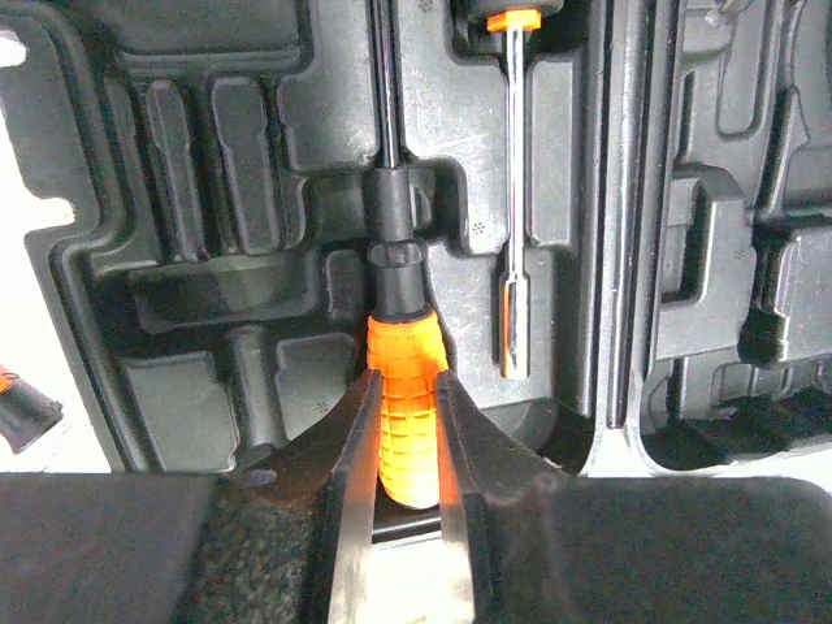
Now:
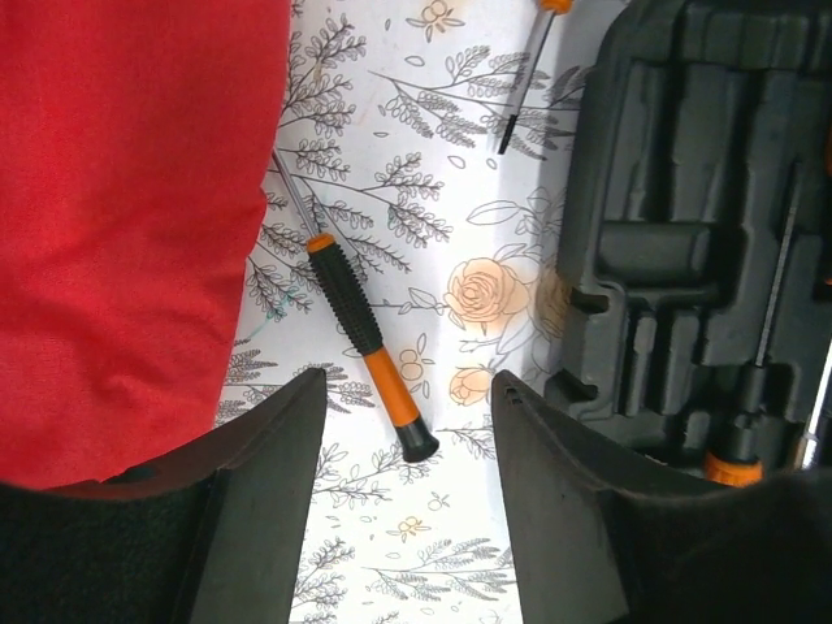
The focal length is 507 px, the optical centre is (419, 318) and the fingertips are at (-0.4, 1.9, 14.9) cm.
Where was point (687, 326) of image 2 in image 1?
[239, 99]
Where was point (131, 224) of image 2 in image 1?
out of view
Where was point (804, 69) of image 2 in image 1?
out of view
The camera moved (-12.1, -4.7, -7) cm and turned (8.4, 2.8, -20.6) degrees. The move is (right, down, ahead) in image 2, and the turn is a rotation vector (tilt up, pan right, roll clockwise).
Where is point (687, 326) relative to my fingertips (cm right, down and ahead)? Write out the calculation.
Match in image 1: (239, 99)
Lens distortion: small
With the camera's turn undone = (239, 99) rotated by (-8.4, -2.8, 20.6) degrees = (295, 128)
Shift in x = 295 − 687 = -392 px
Pixels from centre = 295 − 419 = -124 px
Depth = (focal length × move right − pixels from centre × move ahead) ÷ shift = (507 × (-12.1) − (-124) × (-7)) ÷ (-392) = (-6134.7 − 868) ÷ (-392) = -7002.7 ÷ (-392) = 17.9 cm
Right of the camera = (x − centre x) × depth ÷ focal length = (687 − 419) × 17.9 ÷ 507 = 9.5 cm
Down from the camera = (y − centre y) × depth ÷ focal length = (326 − 318) × 17.9 ÷ 507 = 0.3 cm
Offset = (right, down, depth) − fingertips = (9.5, 0.3, 17.9) − (-0.4, 1.9, 14.9) = (9.9, -1.6, 3.0) cm
Between the fingers? no
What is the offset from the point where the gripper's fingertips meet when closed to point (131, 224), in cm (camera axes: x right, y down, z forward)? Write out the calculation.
Match in image 1: out of view, so can't triangulate
Estimated depth ≈ 15.2 cm
Right of the camera = (x − centre x) × depth ÷ focal length = (131 − 419) × 15.2 ÷ 507 = -8.6 cm
Down from the camera = (y − centre y) × depth ÷ focal length = (224 − 318) × 15.2 ÷ 507 = -2.8 cm
Offset = (right, down, depth) − fingertips = (-8.6, -2.8, 15.2) − (-0.4, 1.9, 14.9) = (-8.2, -4.7, 0.3) cm
Between the fingers? no
